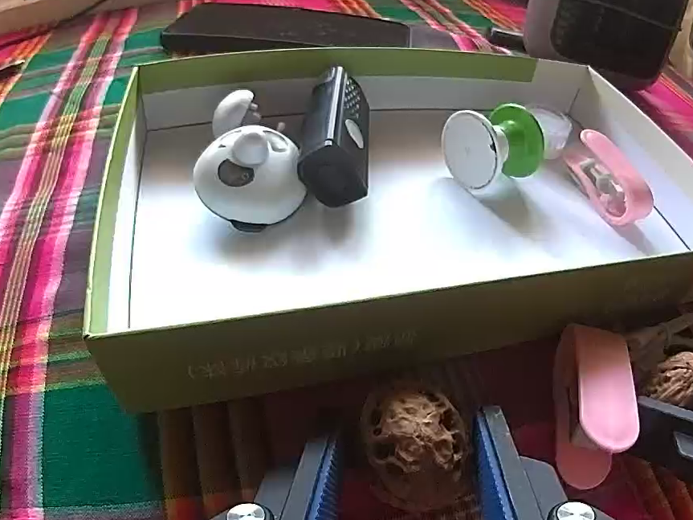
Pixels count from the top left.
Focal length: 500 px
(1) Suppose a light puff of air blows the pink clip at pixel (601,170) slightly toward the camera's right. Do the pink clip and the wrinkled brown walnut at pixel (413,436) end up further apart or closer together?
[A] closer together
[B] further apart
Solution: B
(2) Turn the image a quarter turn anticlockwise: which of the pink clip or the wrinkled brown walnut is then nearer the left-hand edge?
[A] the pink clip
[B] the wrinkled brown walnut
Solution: A
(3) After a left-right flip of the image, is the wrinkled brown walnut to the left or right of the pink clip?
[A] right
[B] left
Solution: A
